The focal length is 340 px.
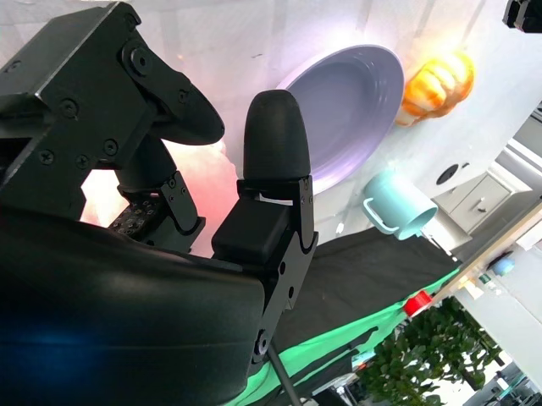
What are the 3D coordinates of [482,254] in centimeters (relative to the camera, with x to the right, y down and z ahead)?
(120.7, 28.2, 191.3)

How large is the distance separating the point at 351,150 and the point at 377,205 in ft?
0.462

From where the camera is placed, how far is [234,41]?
0.254 metres

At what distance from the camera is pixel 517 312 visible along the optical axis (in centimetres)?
217.3

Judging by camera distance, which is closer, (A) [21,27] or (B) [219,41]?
(A) [21,27]

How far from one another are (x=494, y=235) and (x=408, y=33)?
2004mm

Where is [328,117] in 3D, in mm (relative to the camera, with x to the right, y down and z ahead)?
(61, -98, 373)

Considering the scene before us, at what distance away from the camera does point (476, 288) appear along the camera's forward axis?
7.596ft

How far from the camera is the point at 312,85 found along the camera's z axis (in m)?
0.323

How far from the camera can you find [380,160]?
51.4 centimetres

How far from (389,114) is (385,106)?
1.5cm

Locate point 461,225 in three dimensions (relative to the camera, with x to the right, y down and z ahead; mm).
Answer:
(1161, 123, 2043)

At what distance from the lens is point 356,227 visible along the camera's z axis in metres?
0.670

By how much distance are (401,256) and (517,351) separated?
192.6 cm

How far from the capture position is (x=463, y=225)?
6.664 feet

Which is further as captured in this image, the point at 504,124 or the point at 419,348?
the point at 419,348

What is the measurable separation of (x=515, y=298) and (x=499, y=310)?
0.171m

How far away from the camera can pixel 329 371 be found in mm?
1300

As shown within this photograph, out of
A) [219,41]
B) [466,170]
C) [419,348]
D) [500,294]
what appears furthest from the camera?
[419,348]

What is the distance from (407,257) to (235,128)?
2.997 feet

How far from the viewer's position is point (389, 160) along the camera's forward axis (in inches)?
20.89

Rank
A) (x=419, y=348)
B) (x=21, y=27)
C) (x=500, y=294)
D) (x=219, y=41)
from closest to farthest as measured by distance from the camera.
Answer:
(x=21, y=27)
(x=219, y=41)
(x=500, y=294)
(x=419, y=348)

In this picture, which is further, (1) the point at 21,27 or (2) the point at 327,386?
(2) the point at 327,386
